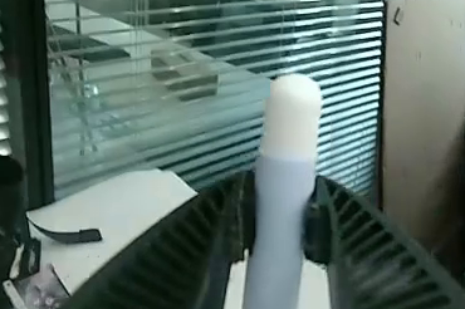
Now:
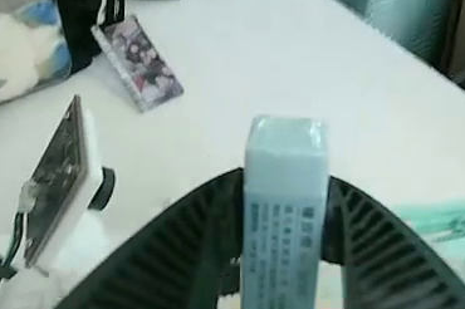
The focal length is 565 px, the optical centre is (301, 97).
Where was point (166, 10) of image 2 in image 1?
[84, 256]
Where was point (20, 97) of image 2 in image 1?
out of view
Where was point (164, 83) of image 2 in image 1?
out of view
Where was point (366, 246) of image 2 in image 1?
on the gripper
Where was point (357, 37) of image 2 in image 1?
hidden
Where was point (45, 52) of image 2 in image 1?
out of view
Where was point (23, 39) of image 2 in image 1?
out of view
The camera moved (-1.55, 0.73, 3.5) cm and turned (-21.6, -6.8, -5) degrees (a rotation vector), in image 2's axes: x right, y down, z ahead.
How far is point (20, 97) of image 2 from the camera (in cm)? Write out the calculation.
In image 1: out of view, so can't triangulate
Depth by eye ≈ 56.5 cm
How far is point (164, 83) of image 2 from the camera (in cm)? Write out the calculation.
In image 1: out of view, so can't triangulate
Depth by eye ≈ 59.4 cm
